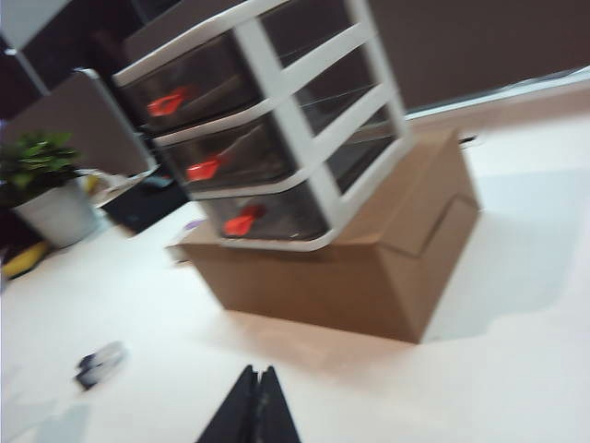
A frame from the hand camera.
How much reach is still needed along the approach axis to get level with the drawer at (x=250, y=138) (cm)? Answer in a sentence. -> Measured along the approach axis, the fingertips are short of the drawer at (x=250, y=138) by 18.8 centimeters.
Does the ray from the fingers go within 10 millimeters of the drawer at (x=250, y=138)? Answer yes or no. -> No
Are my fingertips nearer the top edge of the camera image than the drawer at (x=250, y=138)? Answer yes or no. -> No.
